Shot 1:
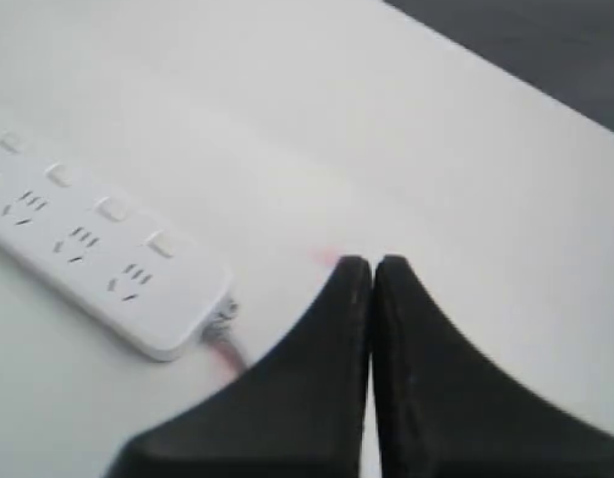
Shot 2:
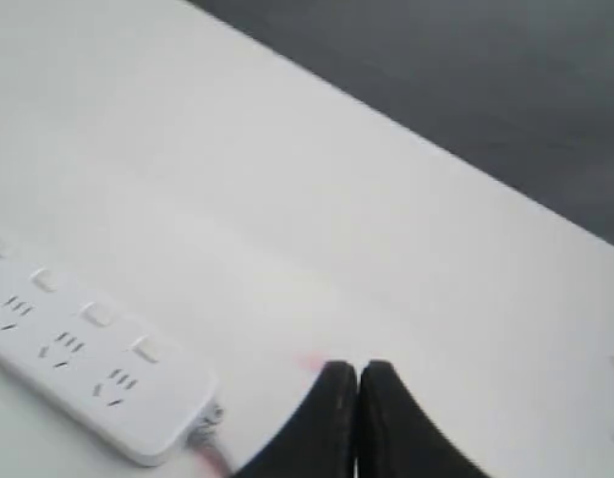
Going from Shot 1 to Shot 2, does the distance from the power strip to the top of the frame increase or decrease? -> Increase.
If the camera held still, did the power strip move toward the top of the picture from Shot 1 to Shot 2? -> No.
